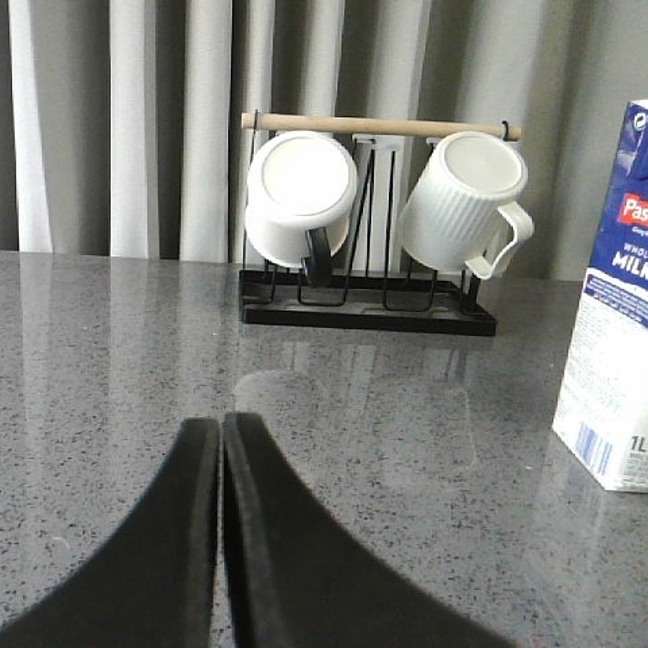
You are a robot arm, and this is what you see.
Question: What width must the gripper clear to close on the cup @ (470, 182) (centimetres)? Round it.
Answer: 10

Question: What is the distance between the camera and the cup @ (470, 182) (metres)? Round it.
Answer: 0.52

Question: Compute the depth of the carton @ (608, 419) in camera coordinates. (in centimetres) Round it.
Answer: 36

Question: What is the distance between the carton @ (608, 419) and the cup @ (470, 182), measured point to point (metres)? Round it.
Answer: 0.22

